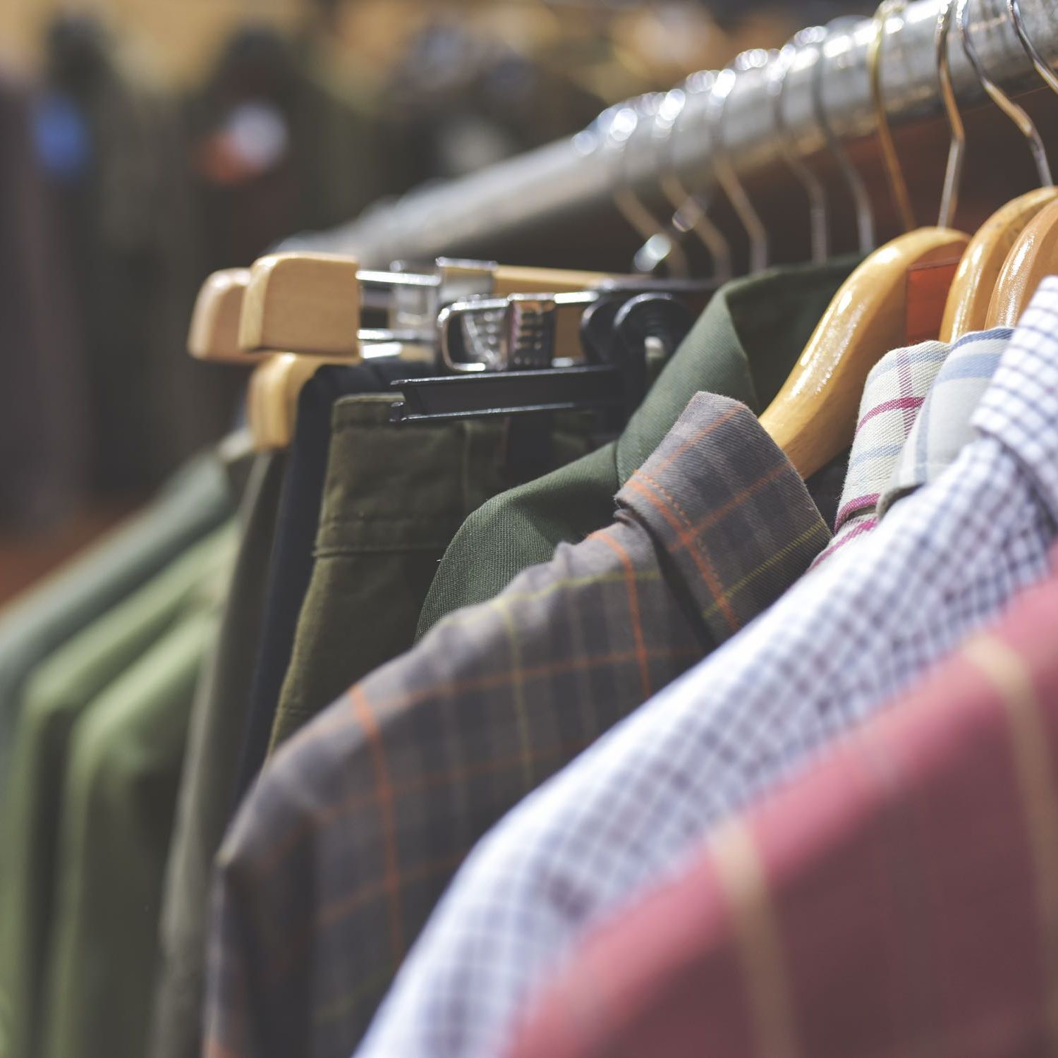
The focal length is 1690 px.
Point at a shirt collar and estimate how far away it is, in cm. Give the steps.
Position in the image: (725, 512)
Edge pixels: (691, 400), (757, 613)
Size in pixels = sqrt((757 - 691)^2 + (613 - 400)^2) = 223 px
Physical size ≈ 7.5 cm
Distance = focal length * physical size / size in pixels = 1690 * 7.5 / 223 = 56.8 cm
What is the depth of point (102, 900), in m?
0.824
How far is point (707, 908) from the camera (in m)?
0.428
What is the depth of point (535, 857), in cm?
44.6
